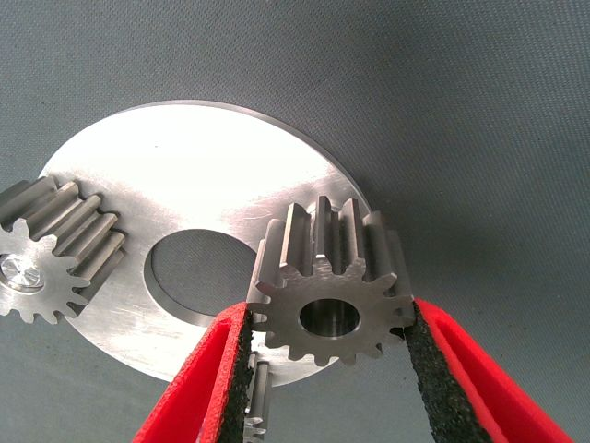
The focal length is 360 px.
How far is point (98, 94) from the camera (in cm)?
11.3
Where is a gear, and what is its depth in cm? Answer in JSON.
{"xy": [60, 246], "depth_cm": 10.4}
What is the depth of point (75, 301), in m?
0.110
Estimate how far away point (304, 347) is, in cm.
9.4
